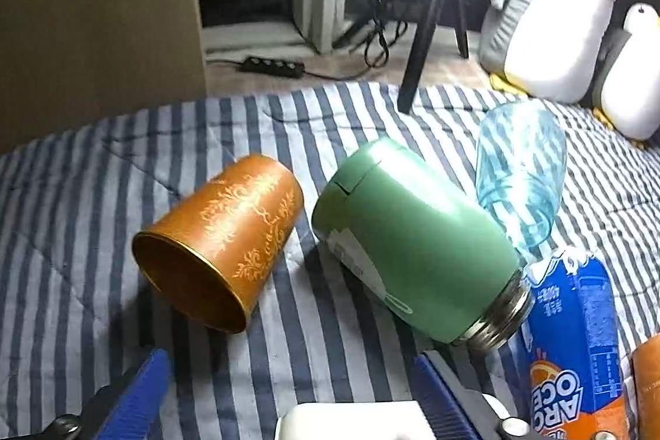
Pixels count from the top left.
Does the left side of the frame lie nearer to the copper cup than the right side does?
yes

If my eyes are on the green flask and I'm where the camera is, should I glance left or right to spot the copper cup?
left

